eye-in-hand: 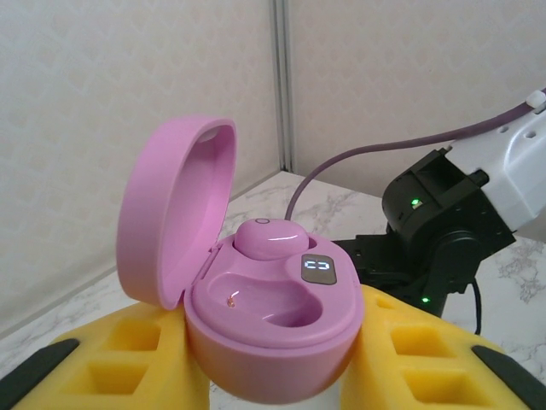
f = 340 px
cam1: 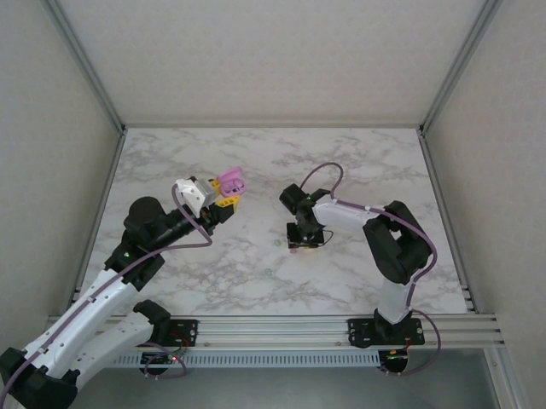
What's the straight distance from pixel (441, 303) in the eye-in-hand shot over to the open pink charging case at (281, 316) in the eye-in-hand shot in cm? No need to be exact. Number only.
23
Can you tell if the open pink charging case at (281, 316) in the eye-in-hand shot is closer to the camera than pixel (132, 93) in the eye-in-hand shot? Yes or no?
yes
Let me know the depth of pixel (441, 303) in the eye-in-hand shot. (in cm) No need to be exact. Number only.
25
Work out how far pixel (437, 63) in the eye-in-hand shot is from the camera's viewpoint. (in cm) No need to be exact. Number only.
66
